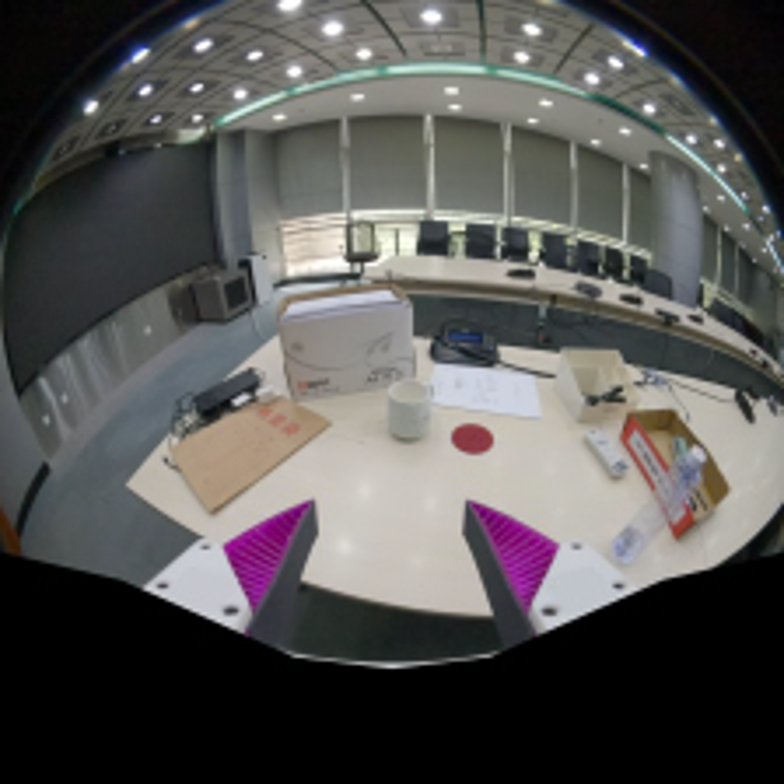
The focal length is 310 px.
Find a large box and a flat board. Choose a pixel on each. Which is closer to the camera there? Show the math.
Large box: pixel (348, 341), depth ≈ 69.5 cm
Flat board: pixel (246, 449), depth ≈ 60.2 cm
Compare the depths: 60.2 < 69.5
Answer: flat board
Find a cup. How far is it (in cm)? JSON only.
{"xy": [411, 414], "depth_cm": 58.8}
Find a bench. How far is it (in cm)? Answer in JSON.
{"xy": [386, 491], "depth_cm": 52.5}
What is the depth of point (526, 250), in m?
4.53
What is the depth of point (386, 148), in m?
3.93
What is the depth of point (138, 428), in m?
1.97
